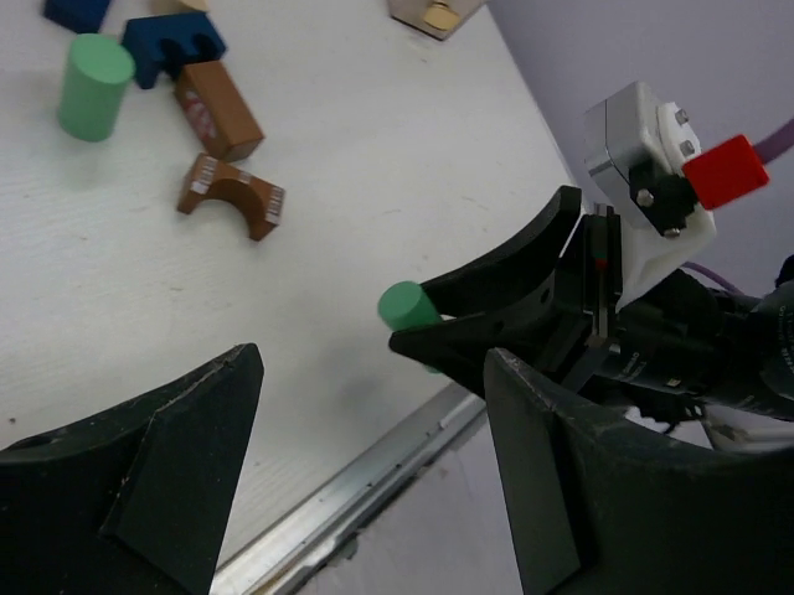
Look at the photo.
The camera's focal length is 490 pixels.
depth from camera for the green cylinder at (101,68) 257 millimeters
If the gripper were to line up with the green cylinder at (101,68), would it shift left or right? Left
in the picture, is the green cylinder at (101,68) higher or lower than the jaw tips Higher
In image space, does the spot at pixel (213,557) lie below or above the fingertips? Below
